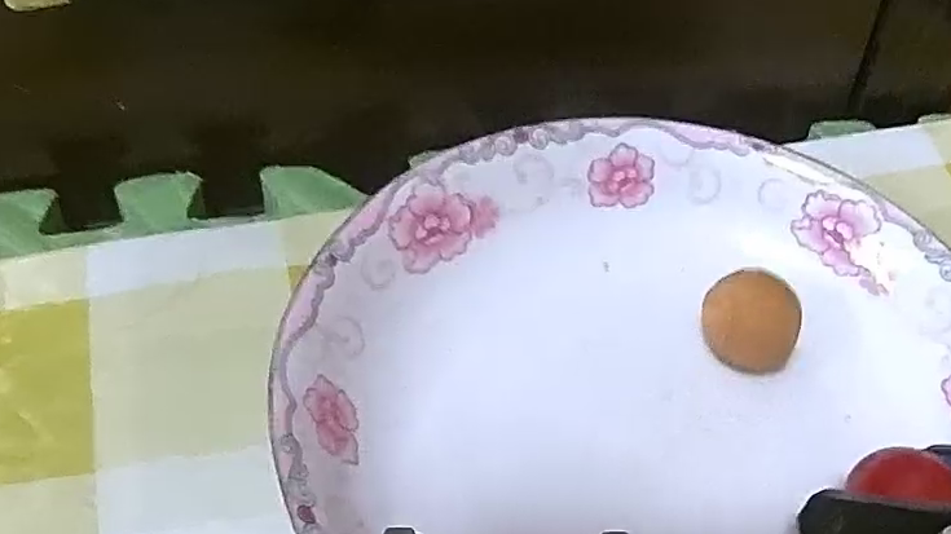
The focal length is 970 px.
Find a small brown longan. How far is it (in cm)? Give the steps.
Location: (749, 313)
Edge pixels: (751, 269), (751, 373)
Span in the image = 373 − 269 = 104 px
True span ≈ 2.6 cm
Distance from the camera = focal length × true span ÷ span in the image = 970 × 2.6 ÷ 104 = 24.2 cm
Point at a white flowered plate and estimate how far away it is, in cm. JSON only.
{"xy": [498, 376], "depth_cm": 23.8}
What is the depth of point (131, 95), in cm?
26.1
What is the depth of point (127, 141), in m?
0.271
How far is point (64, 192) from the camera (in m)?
0.275
